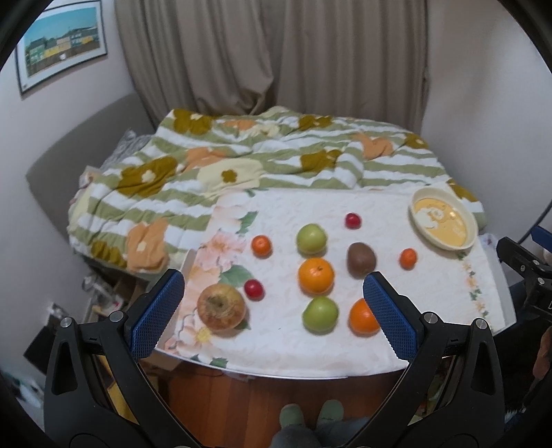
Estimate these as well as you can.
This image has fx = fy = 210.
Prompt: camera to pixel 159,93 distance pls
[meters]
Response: around 1.271 m

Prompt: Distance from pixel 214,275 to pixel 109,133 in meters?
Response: around 1.283 m

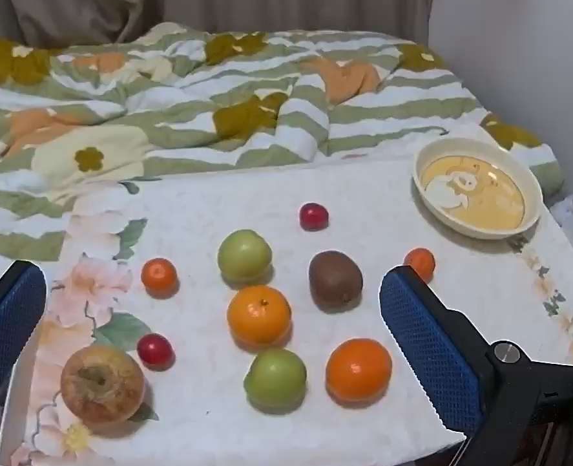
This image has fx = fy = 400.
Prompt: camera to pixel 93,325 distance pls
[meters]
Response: around 0.369 m

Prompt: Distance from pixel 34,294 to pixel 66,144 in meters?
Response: around 0.842 m

